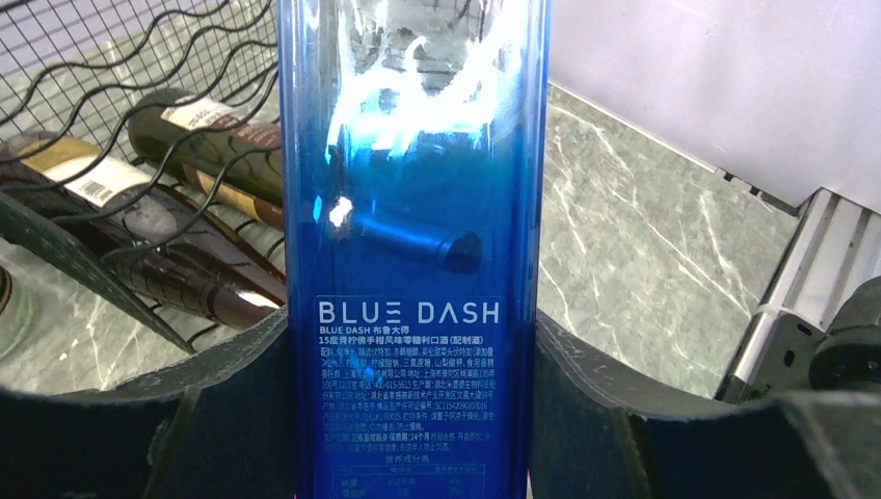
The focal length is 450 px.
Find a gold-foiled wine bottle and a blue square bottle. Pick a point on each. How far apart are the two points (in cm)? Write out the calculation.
Gold-foiled wine bottle: pixel (203, 274), depth ≈ 28.5 cm
Blue square bottle: pixel (414, 88), depth ≈ 9.4 cm
Gap across the image ≈ 15.3 cm
Depth gap = 28.5 − 9.4 = 19.1 cm
Straight-line distance = √(gap across the image² + depth gap²) = √(15.3² + 19.1²) = 24.5 cm
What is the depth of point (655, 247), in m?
0.41
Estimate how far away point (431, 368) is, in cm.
10.2
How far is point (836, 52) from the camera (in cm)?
39.5
